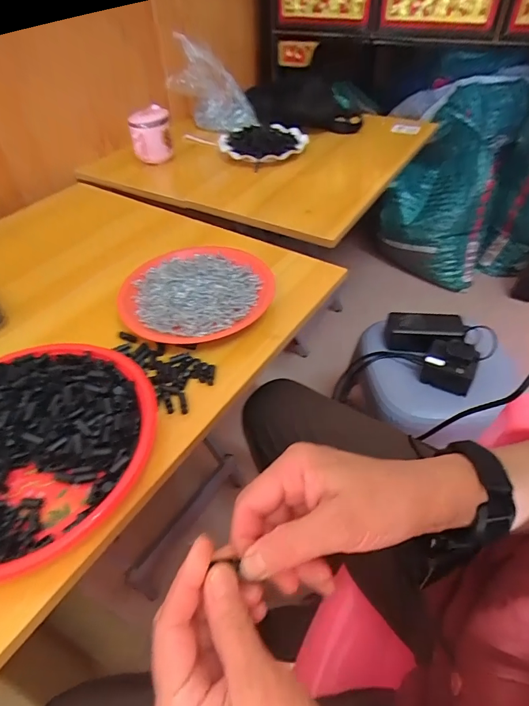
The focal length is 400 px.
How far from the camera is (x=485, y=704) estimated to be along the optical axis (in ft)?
0.793

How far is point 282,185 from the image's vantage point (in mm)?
880

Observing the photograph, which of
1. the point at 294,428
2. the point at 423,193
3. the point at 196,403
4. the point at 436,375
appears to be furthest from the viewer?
the point at 423,193

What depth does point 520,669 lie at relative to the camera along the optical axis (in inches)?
9.27

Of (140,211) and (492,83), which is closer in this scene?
(140,211)

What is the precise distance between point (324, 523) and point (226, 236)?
1.797 feet

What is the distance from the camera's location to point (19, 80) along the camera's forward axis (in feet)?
2.500

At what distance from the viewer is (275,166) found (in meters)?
0.829

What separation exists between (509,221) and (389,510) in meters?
1.368

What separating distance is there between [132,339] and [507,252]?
133.4 centimetres

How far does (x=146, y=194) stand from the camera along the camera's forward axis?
0.795 m

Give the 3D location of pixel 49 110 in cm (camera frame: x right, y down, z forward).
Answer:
(-43.4, -49.0, 81.9)

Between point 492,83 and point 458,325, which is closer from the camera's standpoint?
point 458,325

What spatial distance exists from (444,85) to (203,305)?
1.100 metres

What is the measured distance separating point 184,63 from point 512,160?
955mm

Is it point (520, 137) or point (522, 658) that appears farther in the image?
point (520, 137)

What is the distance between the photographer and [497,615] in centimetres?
25.2

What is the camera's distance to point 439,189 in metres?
1.273

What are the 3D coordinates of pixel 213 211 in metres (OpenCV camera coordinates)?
(-0.092, -0.255, 0.733)

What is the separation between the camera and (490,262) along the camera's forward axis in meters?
1.372

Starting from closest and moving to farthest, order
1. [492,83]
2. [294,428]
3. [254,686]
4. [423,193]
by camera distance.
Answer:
[254,686] → [294,428] → [492,83] → [423,193]

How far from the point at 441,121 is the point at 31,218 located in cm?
109.5

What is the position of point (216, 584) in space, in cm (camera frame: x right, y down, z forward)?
(-2.5, 12.2, 21.3)
